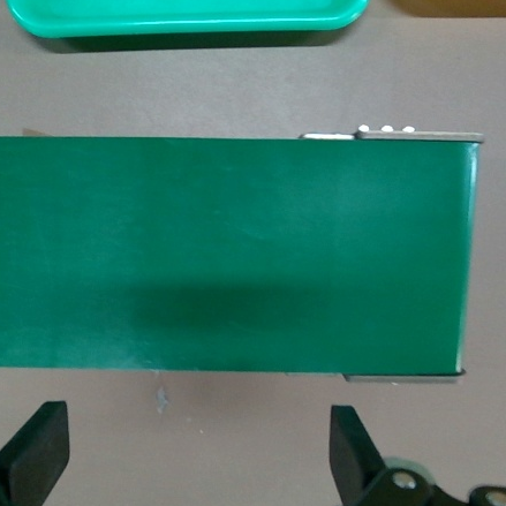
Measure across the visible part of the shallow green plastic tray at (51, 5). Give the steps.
True span ~ 24.6 cm
Edge pixels: (9, 6), (364, 6)
Apparent span = 364 - 9 = 355 px
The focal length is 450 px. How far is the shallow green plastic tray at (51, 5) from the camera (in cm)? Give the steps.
Distance from the camera = focal length * true span / apparent span = 450 * 24.6 / 355 = 31.2 cm
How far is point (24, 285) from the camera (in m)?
0.28
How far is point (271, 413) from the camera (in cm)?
36.8
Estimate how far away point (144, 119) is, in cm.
33.9
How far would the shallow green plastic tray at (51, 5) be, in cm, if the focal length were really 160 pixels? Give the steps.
Distance from the camera = focal length * true span / apparent span = 160 * 24.6 / 355 = 11.1 cm
